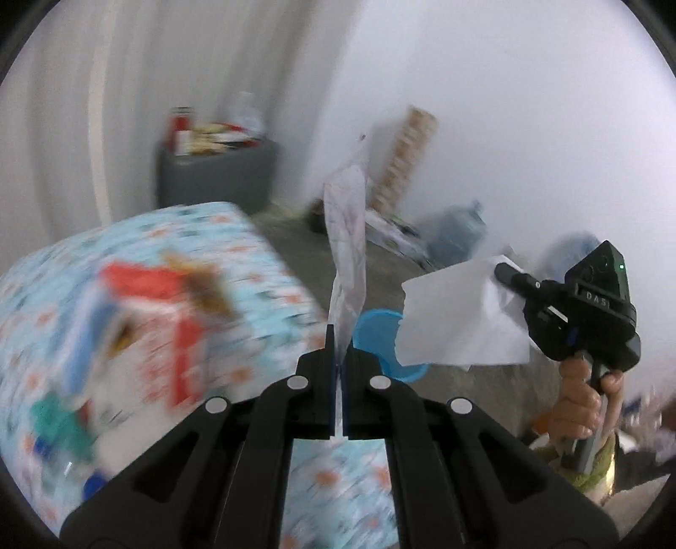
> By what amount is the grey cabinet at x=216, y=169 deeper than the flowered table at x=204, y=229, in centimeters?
Around 46.6 cm
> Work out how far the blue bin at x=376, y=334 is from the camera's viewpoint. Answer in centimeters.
Around 88.6 cm
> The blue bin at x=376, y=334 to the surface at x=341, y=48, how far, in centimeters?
Around 126.7 cm
